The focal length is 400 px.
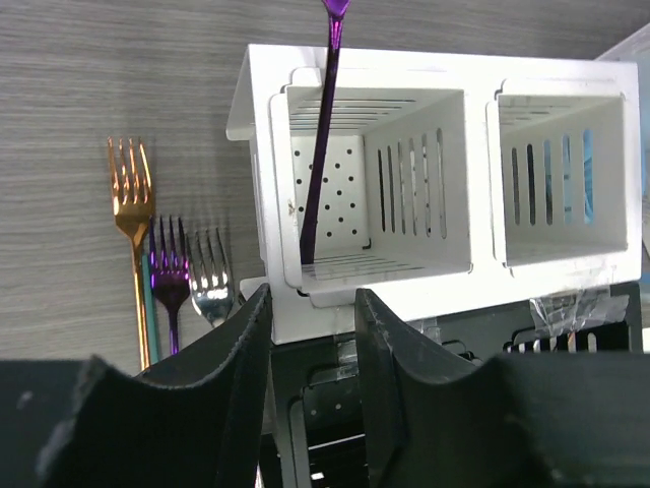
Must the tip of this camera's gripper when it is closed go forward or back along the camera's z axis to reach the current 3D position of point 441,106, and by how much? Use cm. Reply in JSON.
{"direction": "forward", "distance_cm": 2.4}

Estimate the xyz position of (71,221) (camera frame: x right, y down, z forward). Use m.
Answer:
(-0.151, -0.015, 0.235)

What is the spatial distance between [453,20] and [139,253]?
0.940 ft

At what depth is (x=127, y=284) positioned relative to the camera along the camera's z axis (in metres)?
0.246

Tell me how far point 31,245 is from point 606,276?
12.16 inches

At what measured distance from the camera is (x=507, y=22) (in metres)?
0.322

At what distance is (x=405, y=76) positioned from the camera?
0.153 metres

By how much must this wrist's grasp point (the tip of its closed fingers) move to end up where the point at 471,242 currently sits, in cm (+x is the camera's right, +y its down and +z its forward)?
(6.4, -2.0, 1.5)

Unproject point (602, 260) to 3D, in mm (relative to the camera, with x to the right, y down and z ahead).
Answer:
(132, 7, 188)

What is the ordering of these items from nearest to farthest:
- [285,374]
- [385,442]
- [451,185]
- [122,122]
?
[385,442] → [285,374] → [451,185] → [122,122]

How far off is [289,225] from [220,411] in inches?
3.17

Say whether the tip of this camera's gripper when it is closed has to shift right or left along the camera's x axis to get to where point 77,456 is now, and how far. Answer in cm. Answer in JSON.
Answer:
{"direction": "left", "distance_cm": 1.8}

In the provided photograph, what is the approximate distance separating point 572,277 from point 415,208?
0.259 feet

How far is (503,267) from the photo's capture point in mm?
169

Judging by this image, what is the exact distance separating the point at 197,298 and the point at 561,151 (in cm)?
23.0

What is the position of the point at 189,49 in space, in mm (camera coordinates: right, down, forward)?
(-87, -125, 251)

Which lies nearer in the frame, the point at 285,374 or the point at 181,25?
the point at 285,374

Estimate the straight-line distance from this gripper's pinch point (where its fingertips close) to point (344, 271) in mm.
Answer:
43

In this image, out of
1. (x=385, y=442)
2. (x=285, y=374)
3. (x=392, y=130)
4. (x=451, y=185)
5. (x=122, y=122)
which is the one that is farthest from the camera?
(x=122, y=122)

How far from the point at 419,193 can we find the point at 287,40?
0.496 ft

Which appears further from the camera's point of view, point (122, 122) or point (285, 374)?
point (122, 122)

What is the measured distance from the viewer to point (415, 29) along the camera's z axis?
0.977 ft

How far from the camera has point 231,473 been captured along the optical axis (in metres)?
0.077

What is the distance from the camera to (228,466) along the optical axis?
7.5 centimetres

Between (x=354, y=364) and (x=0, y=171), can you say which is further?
(x=0, y=171)

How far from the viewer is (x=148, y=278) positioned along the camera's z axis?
0.246 metres

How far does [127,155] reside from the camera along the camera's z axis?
0.796 ft
